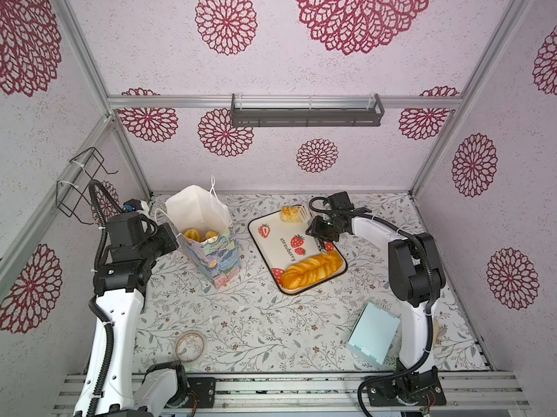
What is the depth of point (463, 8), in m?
0.767
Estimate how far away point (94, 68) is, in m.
0.858
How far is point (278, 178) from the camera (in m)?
1.241
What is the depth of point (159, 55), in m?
0.849
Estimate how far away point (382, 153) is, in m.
1.138
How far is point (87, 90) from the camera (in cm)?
87.9
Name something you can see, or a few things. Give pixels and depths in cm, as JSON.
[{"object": "round tape roll", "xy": [189, 346], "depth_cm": 83.8}, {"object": "aluminium base rail", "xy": [504, 394], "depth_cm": 76.7}]
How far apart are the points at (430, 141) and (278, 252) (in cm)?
73.3
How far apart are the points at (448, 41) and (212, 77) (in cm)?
71.1
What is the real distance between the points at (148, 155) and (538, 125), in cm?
123.8
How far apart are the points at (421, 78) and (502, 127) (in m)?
0.277
